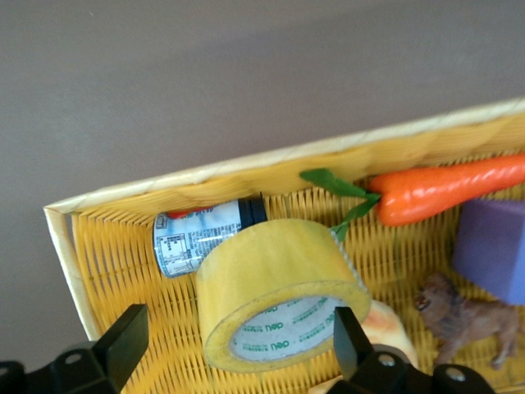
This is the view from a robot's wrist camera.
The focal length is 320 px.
Measuring horizontal pixel position from the image's left edge, is the tape farther from that edge than the purple block at column 489, row 250? no
If someone looks at this photo as it is, which side, right or left, should they search for the orange carrot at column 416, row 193? right
Sorting the orange carrot and the tape by pixel x in descending order, which comes first, the orange carrot or the tape? the orange carrot
To bring the purple block at column 489, row 250 to the middle of the view, should the image content be dragged left or right? left
